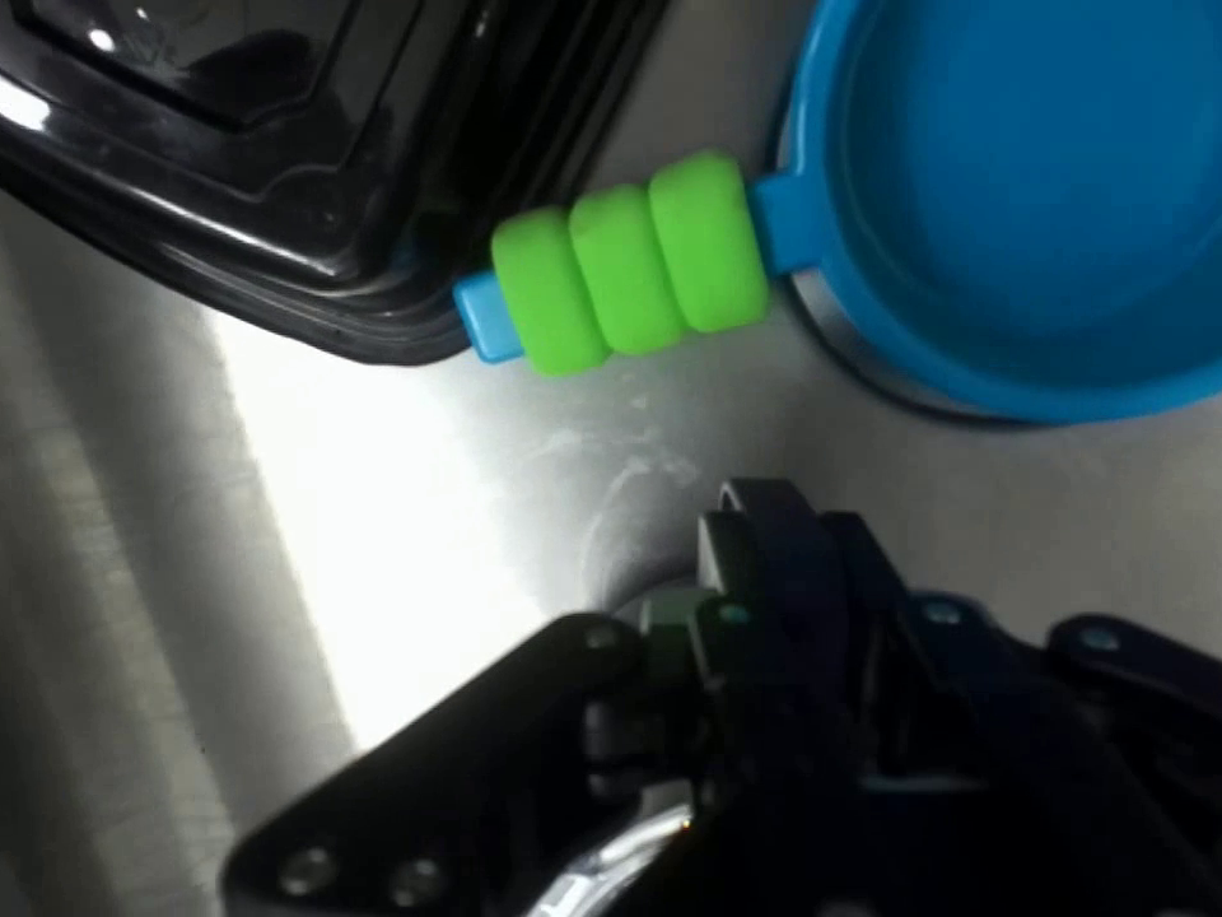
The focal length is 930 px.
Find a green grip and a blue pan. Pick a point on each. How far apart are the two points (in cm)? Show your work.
Green grip: at (630, 263), depth ≈ 17.9 cm
Blue pan: at (1060, 190), depth ≈ 20.9 cm
Gap across the image ≈ 9.9 cm
Depth gap = 20.9 − 17.9 = 3.0 cm
Total distance = √(gap across the image² + depth gap²) = √(9.9² + 3.0²) = 10.3 cm
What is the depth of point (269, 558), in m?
0.240
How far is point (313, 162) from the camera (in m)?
0.167
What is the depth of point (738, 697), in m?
0.101
